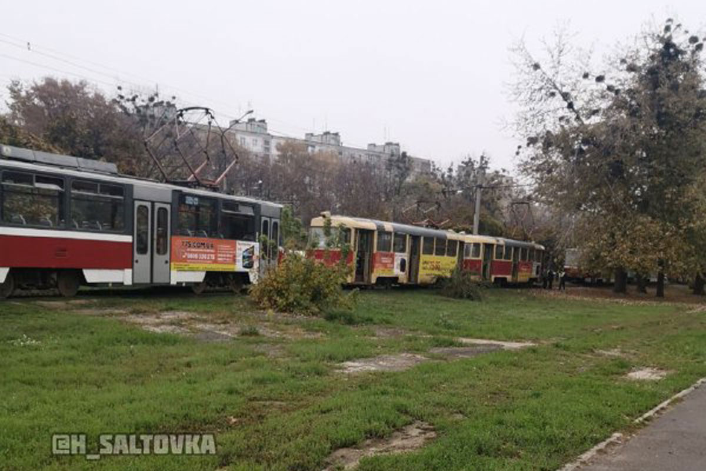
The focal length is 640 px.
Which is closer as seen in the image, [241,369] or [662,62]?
[241,369]

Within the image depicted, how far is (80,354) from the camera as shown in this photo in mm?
8883

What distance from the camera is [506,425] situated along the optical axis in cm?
632

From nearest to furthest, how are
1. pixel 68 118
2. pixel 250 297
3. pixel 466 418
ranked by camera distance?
pixel 466 418, pixel 250 297, pixel 68 118

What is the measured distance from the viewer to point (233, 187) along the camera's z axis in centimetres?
5259

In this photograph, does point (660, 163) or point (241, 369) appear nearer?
point (241, 369)

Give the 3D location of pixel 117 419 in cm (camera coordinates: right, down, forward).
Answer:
(-214, 167, 579)

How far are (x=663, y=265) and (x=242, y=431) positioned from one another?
29.6m

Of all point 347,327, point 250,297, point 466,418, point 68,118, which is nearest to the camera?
point 466,418

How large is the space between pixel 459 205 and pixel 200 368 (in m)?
54.4

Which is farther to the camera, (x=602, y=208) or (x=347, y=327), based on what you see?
(x=602, y=208)

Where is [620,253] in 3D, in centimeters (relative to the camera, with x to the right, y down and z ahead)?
(1276, 86, 3033)

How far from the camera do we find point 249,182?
55.8 meters

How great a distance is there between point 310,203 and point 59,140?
24926 millimetres

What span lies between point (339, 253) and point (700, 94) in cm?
1897

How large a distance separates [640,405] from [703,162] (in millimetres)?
26837

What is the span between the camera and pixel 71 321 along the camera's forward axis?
1170cm

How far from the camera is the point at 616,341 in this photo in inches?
570

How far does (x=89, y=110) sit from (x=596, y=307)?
3263 cm

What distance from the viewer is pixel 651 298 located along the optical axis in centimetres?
3359

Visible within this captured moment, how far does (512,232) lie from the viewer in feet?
156

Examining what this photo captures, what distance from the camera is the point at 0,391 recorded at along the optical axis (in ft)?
21.9

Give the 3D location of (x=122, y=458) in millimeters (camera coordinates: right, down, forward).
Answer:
(-1786, 1727, 4926)
